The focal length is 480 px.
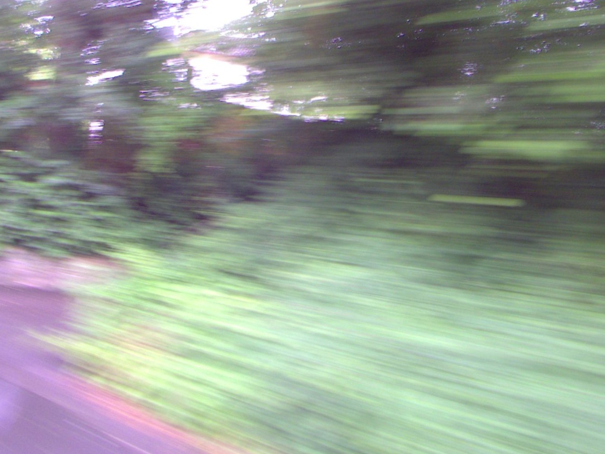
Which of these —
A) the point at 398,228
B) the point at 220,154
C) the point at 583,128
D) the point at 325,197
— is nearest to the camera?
the point at 583,128

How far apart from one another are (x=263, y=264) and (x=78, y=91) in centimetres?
361

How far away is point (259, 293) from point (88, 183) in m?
4.08

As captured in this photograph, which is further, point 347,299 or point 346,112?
point 346,112

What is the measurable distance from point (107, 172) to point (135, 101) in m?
1.21

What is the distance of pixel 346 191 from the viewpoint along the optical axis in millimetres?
5555

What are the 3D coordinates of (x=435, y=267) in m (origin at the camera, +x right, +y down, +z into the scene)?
(1.10, 0.33, 4.08)

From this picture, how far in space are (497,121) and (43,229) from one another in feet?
21.1

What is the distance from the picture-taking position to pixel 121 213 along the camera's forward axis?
777 centimetres

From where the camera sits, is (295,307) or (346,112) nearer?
(346,112)

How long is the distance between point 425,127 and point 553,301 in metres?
1.40

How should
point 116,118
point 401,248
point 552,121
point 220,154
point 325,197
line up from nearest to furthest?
point 552,121 → point 401,248 → point 325,197 → point 116,118 → point 220,154

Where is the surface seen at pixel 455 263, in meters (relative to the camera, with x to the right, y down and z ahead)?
(1.22, 0.29, 3.95)

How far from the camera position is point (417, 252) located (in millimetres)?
4272

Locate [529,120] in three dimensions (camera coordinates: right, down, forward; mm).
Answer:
(1411, -634, 3121)

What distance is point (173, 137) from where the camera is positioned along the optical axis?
7739mm

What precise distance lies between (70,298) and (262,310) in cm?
408

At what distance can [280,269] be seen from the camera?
5.00 m

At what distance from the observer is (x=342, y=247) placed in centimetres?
453

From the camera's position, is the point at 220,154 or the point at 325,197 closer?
the point at 325,197

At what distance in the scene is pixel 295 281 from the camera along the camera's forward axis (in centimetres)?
388

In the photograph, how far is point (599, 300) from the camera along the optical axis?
314 cm

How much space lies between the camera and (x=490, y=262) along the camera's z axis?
4345 mm
